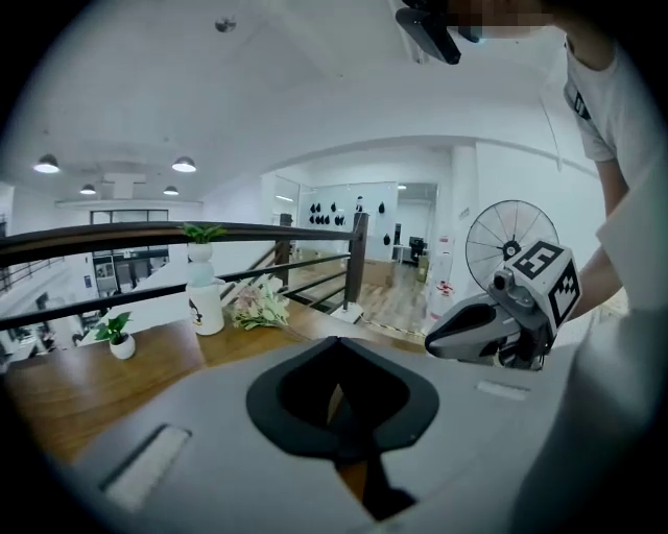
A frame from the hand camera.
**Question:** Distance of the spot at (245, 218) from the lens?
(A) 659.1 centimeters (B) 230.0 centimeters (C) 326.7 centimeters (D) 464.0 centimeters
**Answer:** C

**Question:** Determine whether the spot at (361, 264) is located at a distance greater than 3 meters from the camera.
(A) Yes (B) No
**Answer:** B

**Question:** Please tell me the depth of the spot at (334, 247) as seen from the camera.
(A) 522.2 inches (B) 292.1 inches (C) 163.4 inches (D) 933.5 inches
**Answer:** C

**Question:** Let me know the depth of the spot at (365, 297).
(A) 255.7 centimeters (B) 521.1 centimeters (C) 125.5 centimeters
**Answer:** A

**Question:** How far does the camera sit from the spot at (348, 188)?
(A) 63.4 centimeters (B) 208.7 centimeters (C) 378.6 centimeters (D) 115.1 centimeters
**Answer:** C

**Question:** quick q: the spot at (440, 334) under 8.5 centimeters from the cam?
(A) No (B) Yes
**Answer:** A

